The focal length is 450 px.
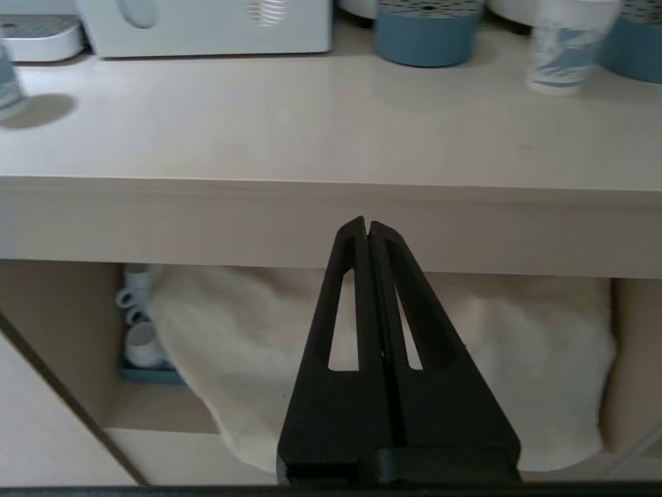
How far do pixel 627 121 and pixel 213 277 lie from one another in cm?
54.1

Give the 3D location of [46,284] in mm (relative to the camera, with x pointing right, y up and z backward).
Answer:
(-365, -45, -573)

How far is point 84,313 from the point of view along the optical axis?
25.83 inches

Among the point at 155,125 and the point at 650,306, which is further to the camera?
the point at 650,306

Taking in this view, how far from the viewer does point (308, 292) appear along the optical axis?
642 mm

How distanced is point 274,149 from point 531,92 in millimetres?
268

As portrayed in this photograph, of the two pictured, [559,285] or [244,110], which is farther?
[559,285]

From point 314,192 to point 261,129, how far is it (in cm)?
9.7

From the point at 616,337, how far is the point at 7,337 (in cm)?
81.5

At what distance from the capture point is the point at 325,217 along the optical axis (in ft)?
1.209

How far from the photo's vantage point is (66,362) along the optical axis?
61.5cm

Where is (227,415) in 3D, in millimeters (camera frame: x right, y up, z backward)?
(-158, -253, -680)

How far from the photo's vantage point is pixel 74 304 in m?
0.633

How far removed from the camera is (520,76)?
1.569 ft

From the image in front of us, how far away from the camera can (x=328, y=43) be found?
20.42 inches

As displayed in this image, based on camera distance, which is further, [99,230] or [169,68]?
[169,68]

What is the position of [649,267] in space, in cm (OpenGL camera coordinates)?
(27.8, -1.7, -39.2)

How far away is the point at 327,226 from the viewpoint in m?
0.377

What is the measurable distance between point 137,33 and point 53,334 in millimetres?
394

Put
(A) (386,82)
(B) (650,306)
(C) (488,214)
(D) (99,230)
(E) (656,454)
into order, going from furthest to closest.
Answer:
1. (E) (656,454)
2. (B) (650,306)
3. (A) (386,82)
4. (D) (99,230)
5. (C) (488,214)

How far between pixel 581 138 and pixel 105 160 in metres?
0.402

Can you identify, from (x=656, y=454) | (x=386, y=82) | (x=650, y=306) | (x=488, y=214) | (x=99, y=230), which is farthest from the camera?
(x=656, y=454)

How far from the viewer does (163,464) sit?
0.789m
